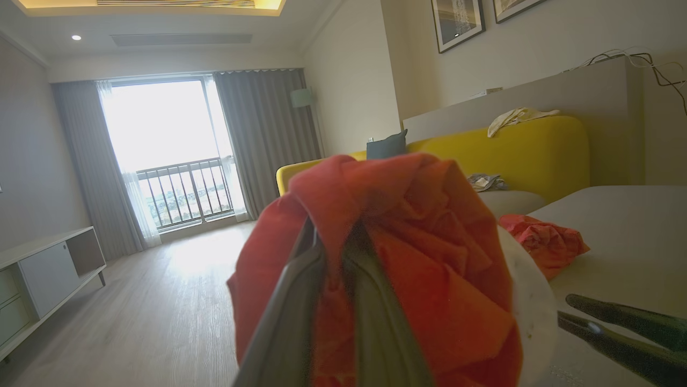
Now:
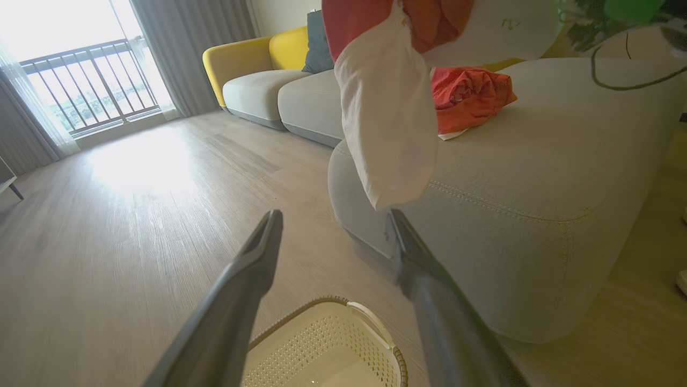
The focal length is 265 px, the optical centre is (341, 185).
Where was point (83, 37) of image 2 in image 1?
[188, 154]
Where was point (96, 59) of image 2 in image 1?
[193, 171]
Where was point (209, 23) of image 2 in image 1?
[286, 145]
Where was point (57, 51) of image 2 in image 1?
[165, 164]
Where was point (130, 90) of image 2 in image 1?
[213, 196]
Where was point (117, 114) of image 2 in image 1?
[198, 214]
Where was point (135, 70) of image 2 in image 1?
[221, 181]
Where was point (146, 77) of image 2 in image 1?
[228, 187]
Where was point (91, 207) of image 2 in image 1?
[160, 303]
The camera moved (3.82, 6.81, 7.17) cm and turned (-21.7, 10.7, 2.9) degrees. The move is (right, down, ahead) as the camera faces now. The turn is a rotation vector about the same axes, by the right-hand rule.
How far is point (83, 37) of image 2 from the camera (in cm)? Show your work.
Match in image 1: (188, 154)
Lens distortion: too large to triangulate
Depth by eye ~ 250.8 cm
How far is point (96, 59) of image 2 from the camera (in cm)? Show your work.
Match in image 1: (193, 171)
Lens distortion: too large to triangulate
Depth by eye ~ 263.3 cm
